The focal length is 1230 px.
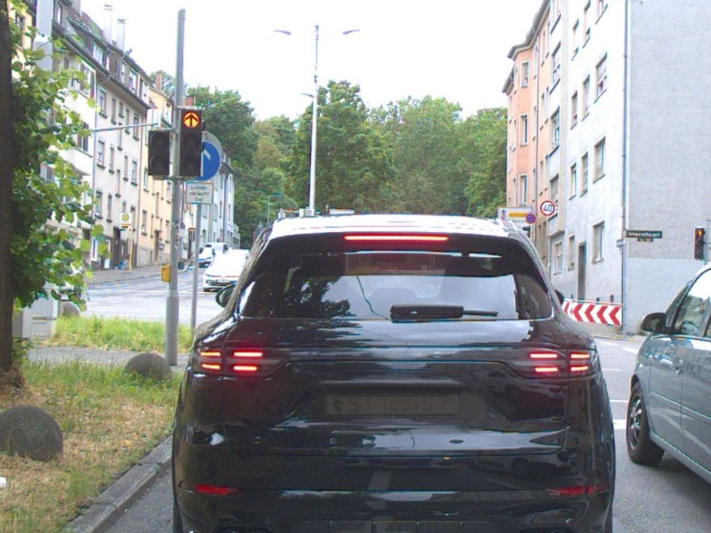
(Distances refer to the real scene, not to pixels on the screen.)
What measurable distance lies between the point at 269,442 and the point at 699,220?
107 ft

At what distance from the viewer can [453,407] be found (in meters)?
4.85

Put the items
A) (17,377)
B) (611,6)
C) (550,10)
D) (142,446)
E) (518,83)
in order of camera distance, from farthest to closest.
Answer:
(518,83), (550,10), (611,6), (17,377), (142,446)

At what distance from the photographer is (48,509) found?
21.2ft

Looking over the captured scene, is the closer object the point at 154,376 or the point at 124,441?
the point at 124,441

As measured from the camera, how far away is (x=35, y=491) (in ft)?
22.8

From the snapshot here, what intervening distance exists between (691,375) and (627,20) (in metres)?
30.7

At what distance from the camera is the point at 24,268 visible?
10.2m

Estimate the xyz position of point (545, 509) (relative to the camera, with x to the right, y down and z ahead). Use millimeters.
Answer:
(757, 918, 4855)

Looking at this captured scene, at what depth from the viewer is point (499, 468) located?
15.9 feet

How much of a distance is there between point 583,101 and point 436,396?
42.3 meters

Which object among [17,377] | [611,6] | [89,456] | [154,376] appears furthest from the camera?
[611,6]

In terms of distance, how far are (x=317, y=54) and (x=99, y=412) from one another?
38.3 metres

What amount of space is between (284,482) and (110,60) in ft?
250

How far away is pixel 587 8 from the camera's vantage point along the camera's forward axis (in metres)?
45.7

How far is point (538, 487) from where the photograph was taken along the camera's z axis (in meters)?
4.79

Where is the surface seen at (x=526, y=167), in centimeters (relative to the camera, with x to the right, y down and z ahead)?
(902, -496, 6424)

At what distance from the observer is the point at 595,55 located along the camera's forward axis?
42.9 m

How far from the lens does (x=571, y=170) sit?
4872cm

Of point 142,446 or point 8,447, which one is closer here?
point 8,447

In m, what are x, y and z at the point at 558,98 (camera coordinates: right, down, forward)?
(8.67, -6.88, 52.05)

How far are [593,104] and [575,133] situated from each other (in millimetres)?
4567
